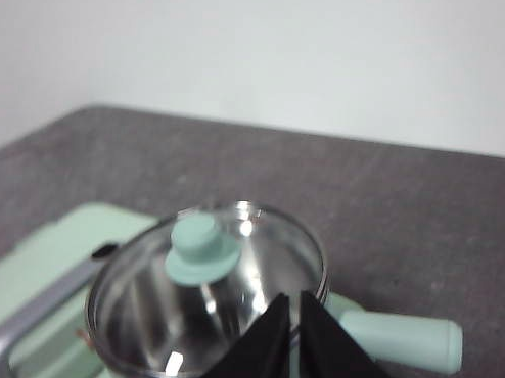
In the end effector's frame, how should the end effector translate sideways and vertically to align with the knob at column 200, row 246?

57 mm left, 58 mm down

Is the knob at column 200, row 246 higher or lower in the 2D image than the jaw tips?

higher

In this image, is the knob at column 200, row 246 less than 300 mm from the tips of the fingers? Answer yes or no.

yes

